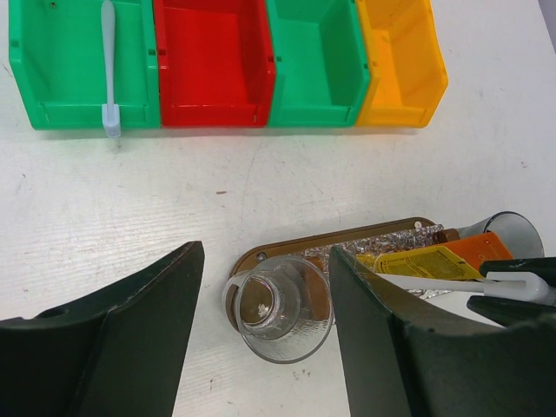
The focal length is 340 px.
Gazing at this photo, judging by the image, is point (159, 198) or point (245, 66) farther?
point (245, 66)

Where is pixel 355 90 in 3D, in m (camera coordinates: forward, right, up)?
(0.421, 0.099, 0.150)

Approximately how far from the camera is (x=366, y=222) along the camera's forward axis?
1.517ft

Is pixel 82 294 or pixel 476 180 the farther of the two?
pixel 476 180

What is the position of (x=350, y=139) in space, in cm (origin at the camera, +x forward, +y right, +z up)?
(47.8, 10.4, 10.2)

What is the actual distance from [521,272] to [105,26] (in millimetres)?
449

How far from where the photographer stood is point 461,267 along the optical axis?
0.27 meters

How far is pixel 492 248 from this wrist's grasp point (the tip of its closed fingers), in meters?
0.23

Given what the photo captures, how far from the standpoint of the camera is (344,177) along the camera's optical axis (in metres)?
0.46

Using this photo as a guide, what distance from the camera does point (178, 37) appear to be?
41.8 centimetres

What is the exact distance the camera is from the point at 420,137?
0.52m

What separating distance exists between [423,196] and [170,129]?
0.36m

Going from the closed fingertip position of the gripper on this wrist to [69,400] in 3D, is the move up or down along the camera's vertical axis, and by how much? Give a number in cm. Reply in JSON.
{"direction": "down", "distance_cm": 1.7}

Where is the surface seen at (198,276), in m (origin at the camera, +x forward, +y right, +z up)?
(0.145, -0.033, -0.027)

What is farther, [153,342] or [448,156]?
[448,156]

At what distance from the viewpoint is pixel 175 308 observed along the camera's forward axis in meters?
0.11

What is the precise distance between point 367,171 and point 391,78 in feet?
0.52

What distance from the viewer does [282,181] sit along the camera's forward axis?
1.424 ft

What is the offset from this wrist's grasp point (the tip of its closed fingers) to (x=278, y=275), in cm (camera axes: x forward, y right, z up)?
(17.7, 0.7, -4.3)

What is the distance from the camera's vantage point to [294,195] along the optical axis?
436 mm

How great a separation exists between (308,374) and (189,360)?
14.1 cm

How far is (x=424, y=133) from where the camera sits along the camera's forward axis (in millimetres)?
523

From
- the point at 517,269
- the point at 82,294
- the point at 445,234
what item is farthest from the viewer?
the point at 445,234

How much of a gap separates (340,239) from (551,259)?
0.837ft

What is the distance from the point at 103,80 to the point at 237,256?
0.824ft

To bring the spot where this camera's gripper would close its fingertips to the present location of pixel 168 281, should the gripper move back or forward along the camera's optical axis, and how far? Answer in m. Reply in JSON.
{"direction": "back", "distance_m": 0.045}

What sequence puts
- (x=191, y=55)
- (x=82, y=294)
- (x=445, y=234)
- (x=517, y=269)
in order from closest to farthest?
(x=517, y=269)
(x=82, y=294)
(x=445, y=234)
(x=191, y=55)
